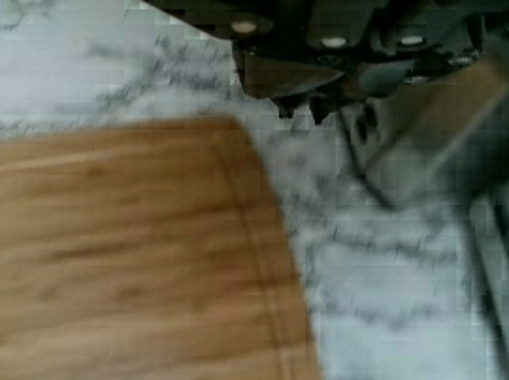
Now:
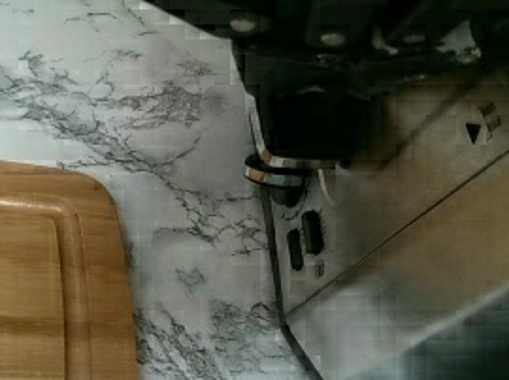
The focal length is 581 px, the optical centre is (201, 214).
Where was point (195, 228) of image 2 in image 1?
[293, 132]
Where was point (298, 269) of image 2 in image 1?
[366, 146]
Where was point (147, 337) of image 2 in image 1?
[280, 206]
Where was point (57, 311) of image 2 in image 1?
[230, 199]
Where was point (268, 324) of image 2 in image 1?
[351, 182]
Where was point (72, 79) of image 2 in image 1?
[191, 50]
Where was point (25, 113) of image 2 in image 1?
[171, 80]
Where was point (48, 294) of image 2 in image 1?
[222, 190]
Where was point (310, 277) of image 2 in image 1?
[372, 143]
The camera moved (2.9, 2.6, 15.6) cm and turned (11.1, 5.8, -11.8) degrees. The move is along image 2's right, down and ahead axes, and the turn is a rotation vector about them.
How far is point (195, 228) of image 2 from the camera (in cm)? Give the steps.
Match in image 1: (293, 132)
Lens distortion: small
Without the rotation = (293, 132) rotated by (-11.1, -5.8, 11.8) degrees = (236, 259)
Parallax in x = 236 - 195 = 41 px
Pixels from centre = 236 - 201 = 35 px
Depth = (focal length × move right - pixels from centre × move ahead) / parallax = (581 × 2.9 - 35 × 15.6) / 41 = (1684.9 - 546) / 41 = 1138.9 / 41 = 27.8 cm
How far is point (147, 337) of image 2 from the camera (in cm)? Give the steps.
Match in image 1: (280, 206)
Lens distortion: small
Without the rotation = (280, 206) rotated by (-11.1, -5.8, 11.8) degrees = (210, 329)
Parallax in x = 210 - 147 = 63 px
Pixels from centre = 210 - 201 = 9 px
Depth = (focal length × move right - pixels from centre × move ahead) / parallax = (581 × 2.9 - 9 × 15.6) / 63 = (1684.9 - 140.4) / 63 = 1544.5 / 63 = 24.5 cm
